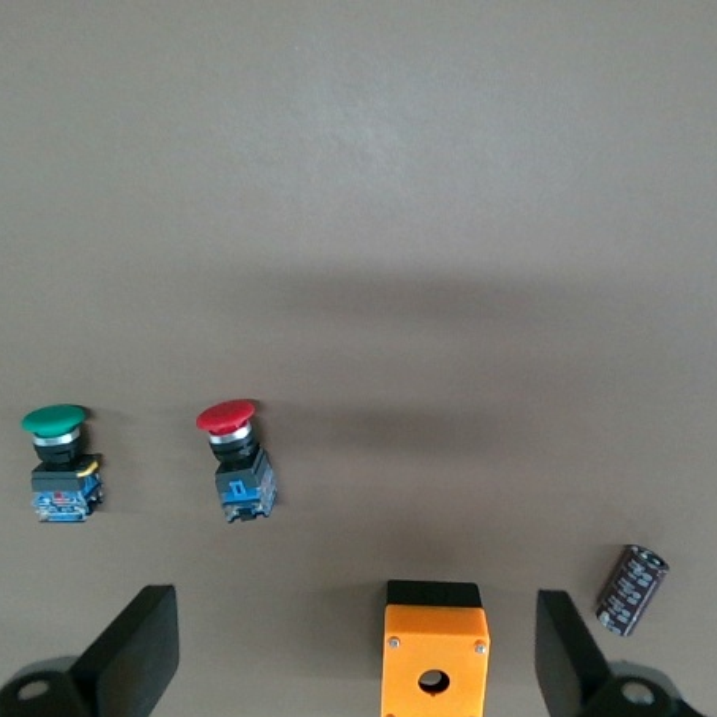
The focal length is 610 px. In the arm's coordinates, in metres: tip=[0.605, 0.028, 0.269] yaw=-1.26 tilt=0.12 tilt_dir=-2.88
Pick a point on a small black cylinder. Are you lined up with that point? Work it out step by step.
Small black cylinder: pixel (629, 589)
Going straight down, the gripper lands at: (385, 376)
Offset right in the picture ≈ 0.178 m
Offset up in the picture ≈ -0.160 m
Picture right, in the arm's axes = (cos(yaw), sin(yaw)) = (cos(-1.26), sin(-1.26)) = (0.306, -0.952)
Picture up, in the arm's axes = (-sin(yaw), cos(yaw)) = (0.952, 0.306)
Move = offset right · picture right + offset up · picture up = 0.178 · (0.306, -0.952) + (-0.160) · (0.952, 0.306) = (-0.098, -0.218) m
Target = tip + move = (0.605, 0.028) + (-0.098, -0.218) = (0.507, -0.190) m
Distance to move = √((-0.098)² + (-0.218)²) = 0.239 m
Lined up (within 0.02 m)? 0.239 ≥ 0.02, so no
